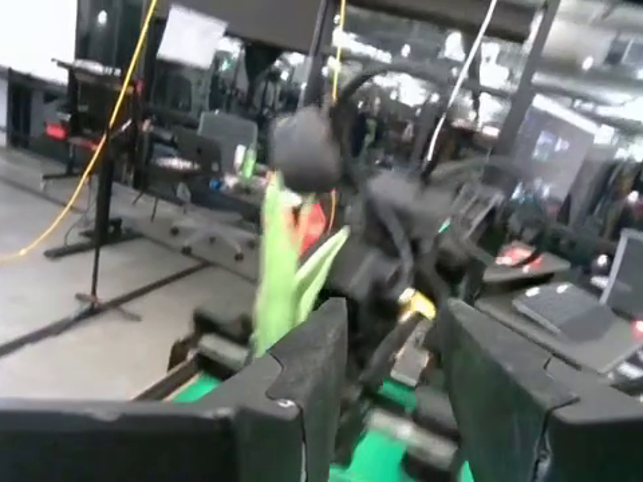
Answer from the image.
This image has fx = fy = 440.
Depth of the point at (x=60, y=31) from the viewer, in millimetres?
Estimated at 3688 mm.
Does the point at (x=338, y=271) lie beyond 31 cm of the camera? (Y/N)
N.
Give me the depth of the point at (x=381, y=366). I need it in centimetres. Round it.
It's 25 cm away.
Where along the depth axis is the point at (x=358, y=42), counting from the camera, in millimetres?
Somewhere near 3381 mm.
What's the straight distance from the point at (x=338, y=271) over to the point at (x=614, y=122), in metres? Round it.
3.73 m
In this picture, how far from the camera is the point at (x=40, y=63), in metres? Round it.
It's roughly 3.79 m from the lens.
